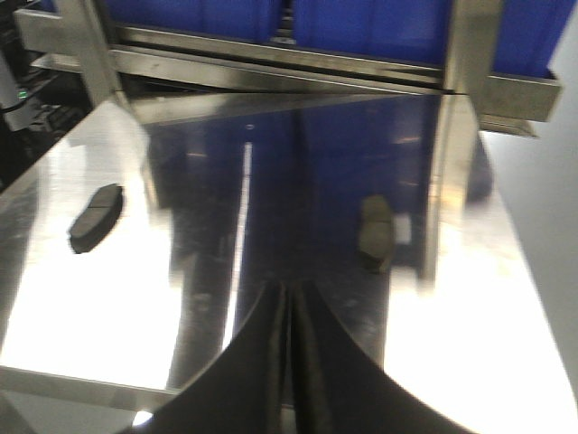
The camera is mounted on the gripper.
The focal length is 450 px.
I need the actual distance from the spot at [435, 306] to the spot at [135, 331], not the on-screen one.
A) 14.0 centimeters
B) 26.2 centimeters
B
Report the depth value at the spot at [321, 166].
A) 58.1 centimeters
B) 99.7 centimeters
A
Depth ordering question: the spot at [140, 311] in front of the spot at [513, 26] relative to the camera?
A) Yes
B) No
A
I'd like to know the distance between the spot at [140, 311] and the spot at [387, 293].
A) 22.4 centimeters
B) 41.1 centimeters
A
